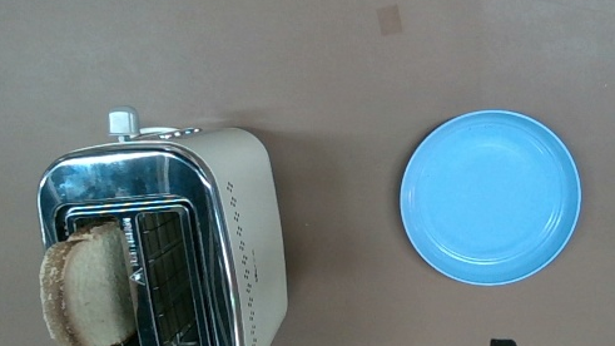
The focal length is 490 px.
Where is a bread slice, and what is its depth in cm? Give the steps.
Location: (88, 287)
Edges: (42, 299), (132, 283)
Span in pixels = sqrt((132 - 42)**2 + (299 - 283)**2) = 91 px
Actual span ~ 6.9 cm
Depth = focal length * actual span / span in pixels = 490 * 6.9 / 91 = 37.2 cm
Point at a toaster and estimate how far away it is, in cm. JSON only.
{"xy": [188, 192], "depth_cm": 38.0}
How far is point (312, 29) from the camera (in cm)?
53.5
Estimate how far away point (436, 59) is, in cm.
53.6
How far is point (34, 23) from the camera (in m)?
0.542
